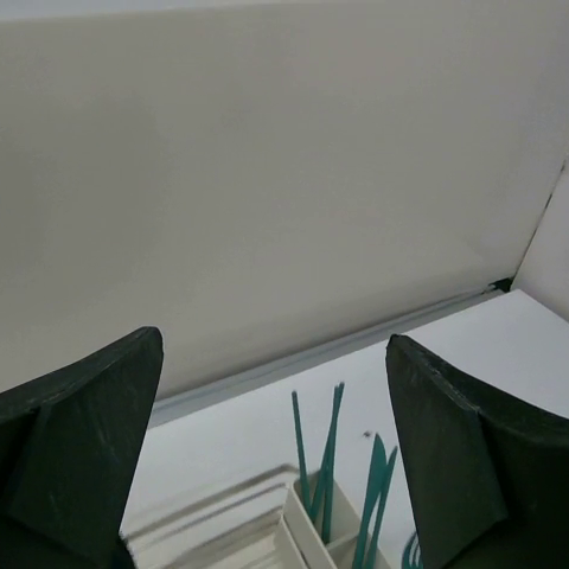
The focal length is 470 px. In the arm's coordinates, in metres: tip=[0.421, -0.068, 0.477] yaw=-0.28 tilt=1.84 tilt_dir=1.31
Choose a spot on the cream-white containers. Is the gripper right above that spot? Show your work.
Cream-white containers: pixel (308, 534)
Going straight down, the gripper lands: below the image
Error right in the image ~ 0.041 m
Error up in the image ~ 0.087 m
Image right, in the arm's axes = (cos(yaw), sin(yaw)) = (cos(-0.28), sin(-0.28)) = (0.961, -0.276)
Image up, in the arm's axes = (-sin(yaw), cos(yaw)) = (0.276, 0.961)
Move = error right * image right + error up * image up = 0.041 * (0.961, -0.276) + 0.087 * (0.276, 0.961) = (0.063, 0.072) m
Goal = tip + move = (0.421, -0.068) + (0.063, 0.072) = (0.484, 0.004) m
Length of the move = sqrt(0.063**2 + 0.072**2) = 0.096 m
Lined up (within 0.02 m)? 0.096 >= 0.02, so no
